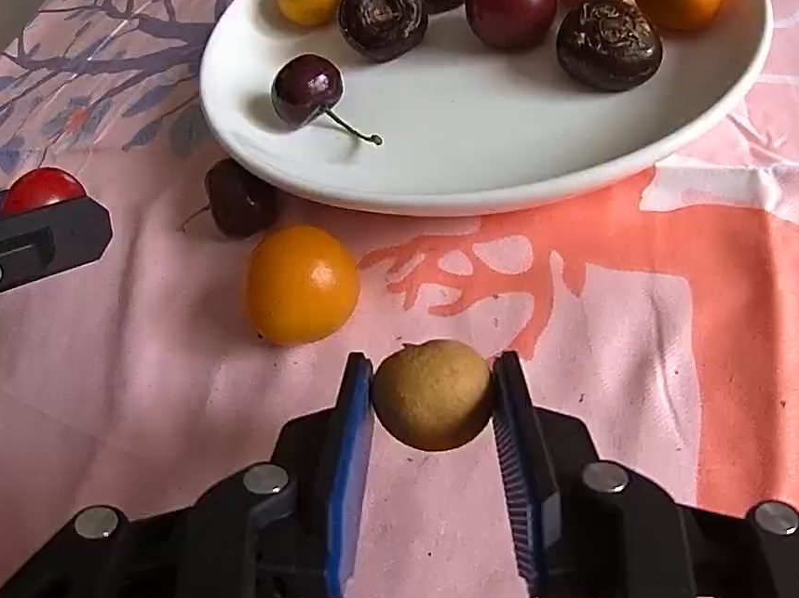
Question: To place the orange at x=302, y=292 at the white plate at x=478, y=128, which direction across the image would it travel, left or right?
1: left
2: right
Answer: 2

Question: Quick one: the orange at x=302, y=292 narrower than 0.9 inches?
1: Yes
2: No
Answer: 2

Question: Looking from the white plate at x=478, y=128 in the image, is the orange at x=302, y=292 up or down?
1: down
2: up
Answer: 1

